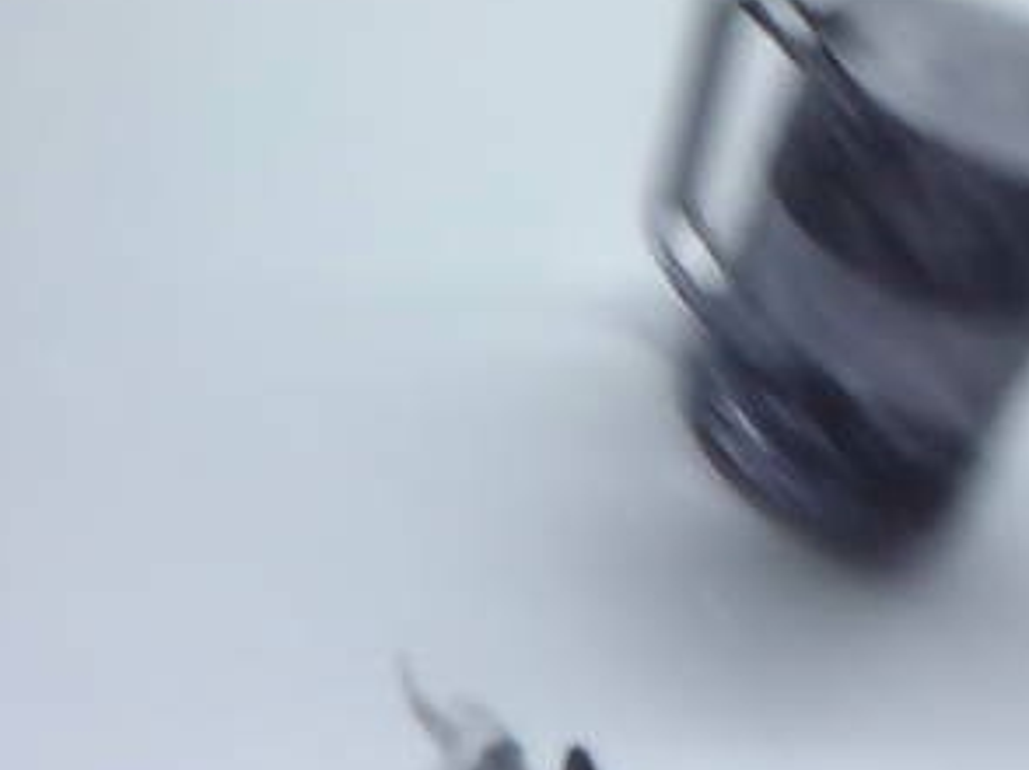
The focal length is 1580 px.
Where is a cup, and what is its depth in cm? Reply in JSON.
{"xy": [953, 169], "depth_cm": 29.3}
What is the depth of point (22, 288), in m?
0.327
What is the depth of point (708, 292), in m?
0.360
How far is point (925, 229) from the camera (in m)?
0.299
